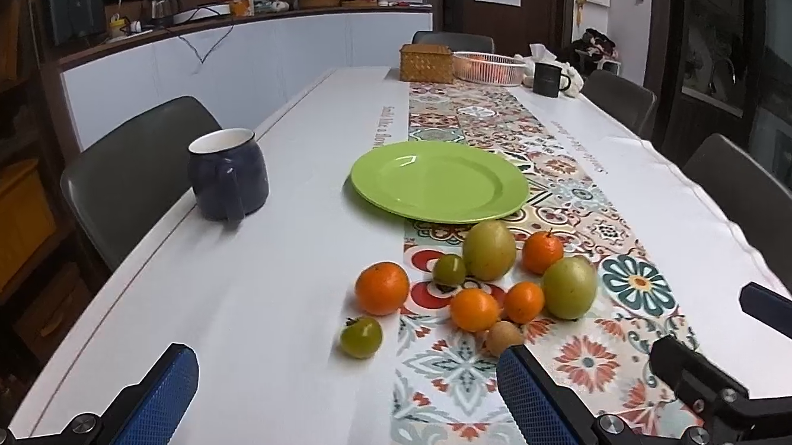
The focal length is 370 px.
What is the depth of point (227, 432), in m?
0.20
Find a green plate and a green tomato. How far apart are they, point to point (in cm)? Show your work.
Green plate: pixel (435, 182), depth ≈ 44.8 cm
Green tomato: pixel (359, 339), depth ≈ 23.7 cm
Gap across the image ≈ 17.6 cm
Depth gap = 44.8 - 23.7 = 21.1 cm
Distance = sqrt(gap across the image^2 + depth gap^2) = sqrt(17.6^2 + 21.1^2) = 27.5 cm
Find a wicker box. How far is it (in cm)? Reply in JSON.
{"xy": [422, 61], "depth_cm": 95.9}
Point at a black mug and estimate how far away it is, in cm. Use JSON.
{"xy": [547, 74], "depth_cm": 87.9}
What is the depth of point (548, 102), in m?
0.86
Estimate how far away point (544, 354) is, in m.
0.23
